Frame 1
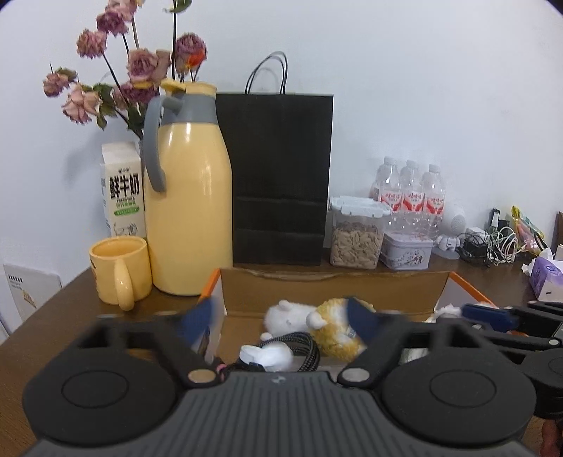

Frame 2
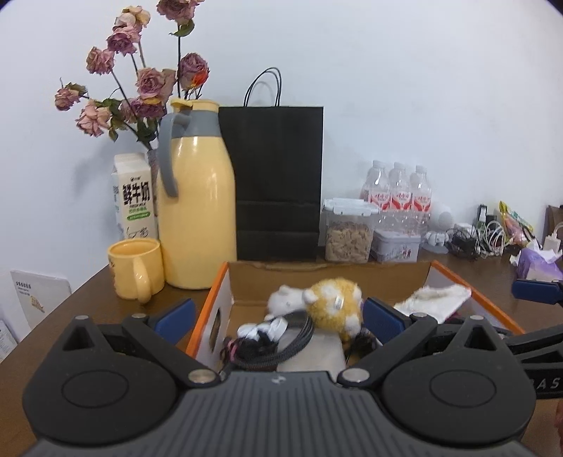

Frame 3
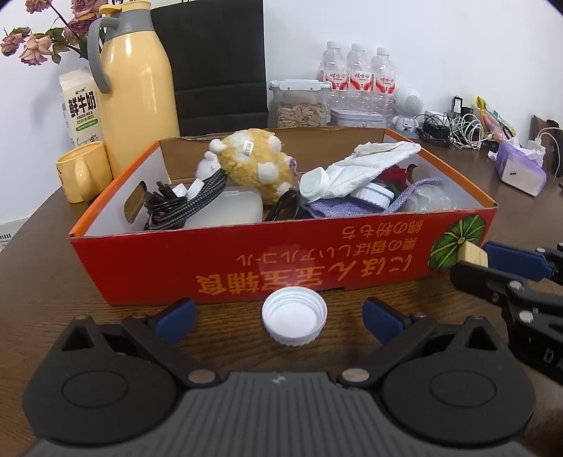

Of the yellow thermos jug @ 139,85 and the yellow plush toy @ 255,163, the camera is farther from the yellow thermos jug.
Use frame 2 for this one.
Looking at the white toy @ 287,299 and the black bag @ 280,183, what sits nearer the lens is the white toy.
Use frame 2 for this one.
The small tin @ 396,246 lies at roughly 54.5 centimeters from the camera.
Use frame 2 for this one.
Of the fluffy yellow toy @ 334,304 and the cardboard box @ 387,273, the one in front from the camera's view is the fluffy yellow toy.
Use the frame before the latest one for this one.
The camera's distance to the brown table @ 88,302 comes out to 34.1 centimeters.
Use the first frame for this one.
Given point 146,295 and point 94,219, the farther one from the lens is point 94,219.
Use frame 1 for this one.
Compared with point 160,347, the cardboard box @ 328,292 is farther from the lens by 25.3 centimeters.
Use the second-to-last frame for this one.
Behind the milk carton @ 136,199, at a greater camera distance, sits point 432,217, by 16.0 centimeters.
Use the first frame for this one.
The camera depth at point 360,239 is 48.4 centimeters.
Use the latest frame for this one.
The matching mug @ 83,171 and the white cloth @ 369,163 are 36.9 centimeters apart.
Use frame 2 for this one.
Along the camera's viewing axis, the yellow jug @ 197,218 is 39.5 centimeters out.
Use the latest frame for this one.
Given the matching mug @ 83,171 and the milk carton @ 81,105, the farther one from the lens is the milk carton.
